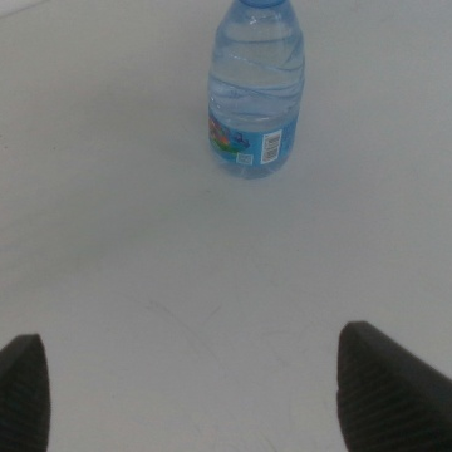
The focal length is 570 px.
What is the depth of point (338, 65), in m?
0.499
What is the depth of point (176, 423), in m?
0.341
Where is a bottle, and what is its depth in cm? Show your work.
Pixel: (255, 87)
Edge pixels: (207, 89), (303, 89)
Size in pixels = 303 − 207 = 96 px
True size ≈ 6.1 cm
Distance = focal length × true size ÷ size in pixels = 570 × 6.1 ÷ 96 = 36.2 cm
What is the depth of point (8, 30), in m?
0.561
